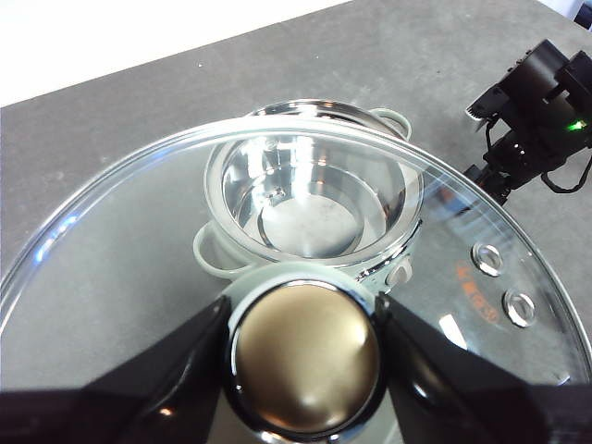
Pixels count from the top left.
Question: Compare the depth of point (425, 162) and the lid seen at (121, 232); which is closer to the camera? Return JSON.
Answer: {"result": "point (425, 162)"}

Question: Relative to point (277, 139), how far back does point (11, 24) sit? Report lengths in inches. Return JSON.
Answer: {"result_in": 16}

Question: Q: distance between point (496, 405) and the lid seen at (121, 232)? Report lengths in inches. Return JSON.
Answer: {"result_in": 22}

Question: what depth is point (178, 395) at
Report lengths in inches. Return JSON.
Answer: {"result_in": 3}

Question: What's the camera depth reading for point (180, 290)? Report lengths in inches. Return JSON.
Answer: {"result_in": 20}

